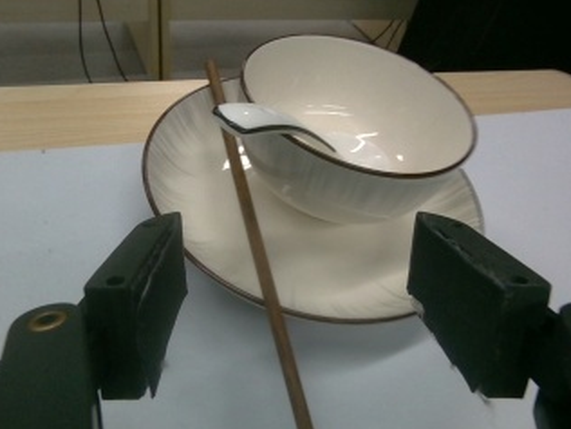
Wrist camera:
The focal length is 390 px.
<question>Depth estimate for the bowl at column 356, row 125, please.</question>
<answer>The depth is 23.0 cm.</answer>
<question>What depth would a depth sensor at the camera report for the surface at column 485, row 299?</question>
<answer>Around 7.8 cm.</answer>
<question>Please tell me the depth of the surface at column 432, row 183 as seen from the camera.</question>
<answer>About 16.5 cm from the camera.</answer>
